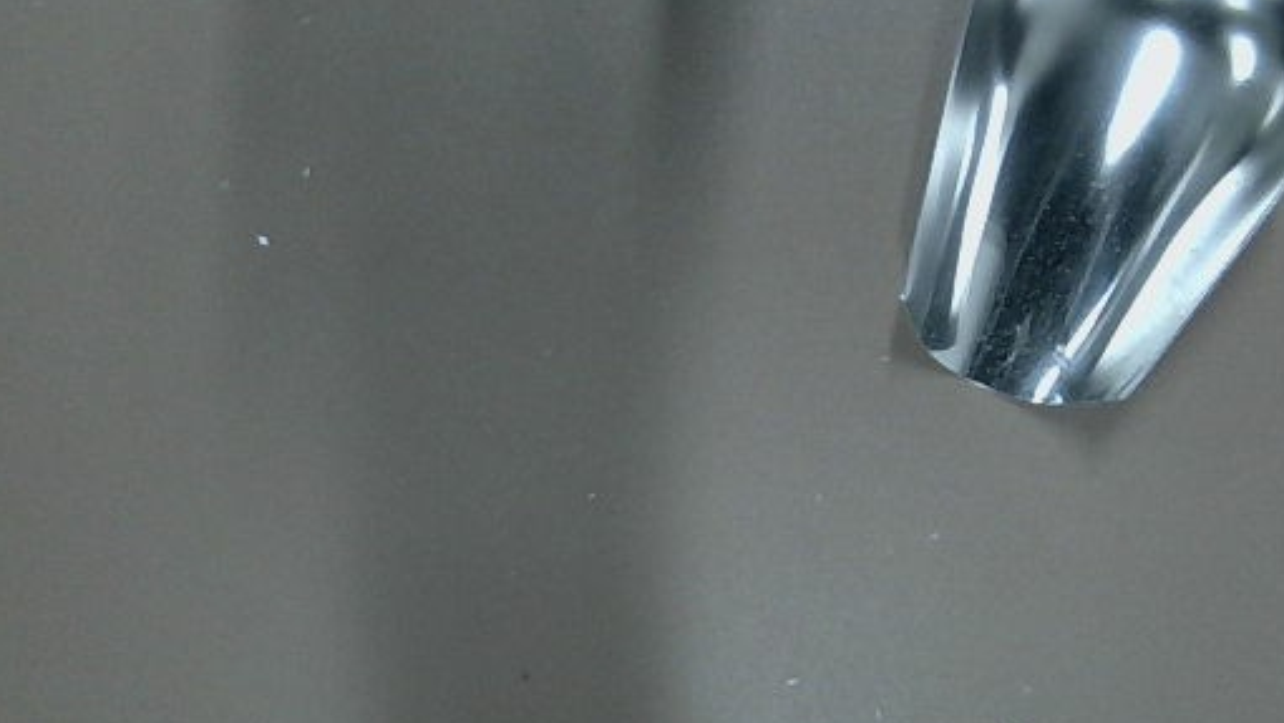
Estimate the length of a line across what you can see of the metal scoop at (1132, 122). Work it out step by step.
Real span ~ 9.8 cm
Edge pixels: (967, 17), (1271, 211)
Span in the image = sqrt((1271 - 967)**2 + (211 - 17)**2) = 361 px
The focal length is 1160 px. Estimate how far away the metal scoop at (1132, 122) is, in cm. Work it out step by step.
Depth = focal length * real span / span in the image = 1160 * 9.8 / 361 = 31.5 cm
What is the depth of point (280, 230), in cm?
33.7
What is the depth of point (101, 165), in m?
0.335
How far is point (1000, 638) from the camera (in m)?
0.347
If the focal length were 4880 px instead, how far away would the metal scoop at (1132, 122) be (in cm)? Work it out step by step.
Depth = focal length * real span / span in the image = 4880 * 9.8 / 361 = 132.5 cm
